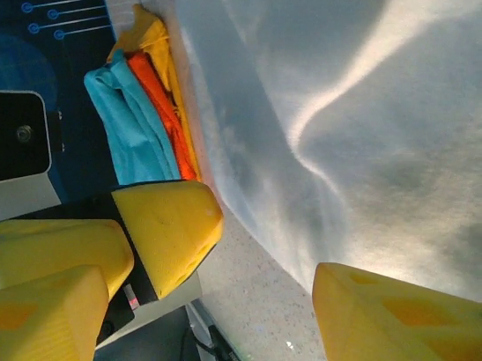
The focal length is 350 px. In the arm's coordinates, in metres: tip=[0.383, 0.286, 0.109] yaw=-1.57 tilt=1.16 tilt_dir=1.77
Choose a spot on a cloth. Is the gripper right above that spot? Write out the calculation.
Cloth: at (138, 140)
Spot straight below the gripper: (445, 181)
Offset right in the picture: about -0.254 m
Offset up in the picture: about -0.125 m (as if seen from straight overhead; perspective puts the point's pixel above the landing spot)
Picture right, in the arm's axes = (cos(yaw), sin(yaw)) = (cos(-1.57), sin(-1.57)) = (0.001, -1.000)
Picture up, in the arm's axes = (-sin(yaw), cos(yaw)) = (1.000, 0.001)
Move = offset right * picture right + offset up * picture up = -0.254 * (0.001, -1.000) + (-0.125) * (1.000, 0.001) = (-0.125, 0.254) m
Target = tip + move = (0.383, 0.286) + (-0.125, 0.254) = (0.258, 0.540) m
Distance to move = sqrt((-0.125)^2 + 0.254^2) = 0.283 m
Lined up (within 0.02 m)? 0.283 >= 0.02, so no
